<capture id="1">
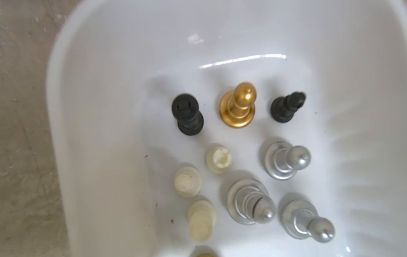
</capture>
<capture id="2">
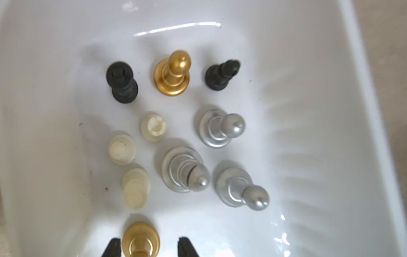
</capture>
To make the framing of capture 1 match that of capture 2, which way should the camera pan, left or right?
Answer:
right
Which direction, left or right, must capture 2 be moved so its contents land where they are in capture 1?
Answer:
right
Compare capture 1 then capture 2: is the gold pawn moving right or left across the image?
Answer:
left
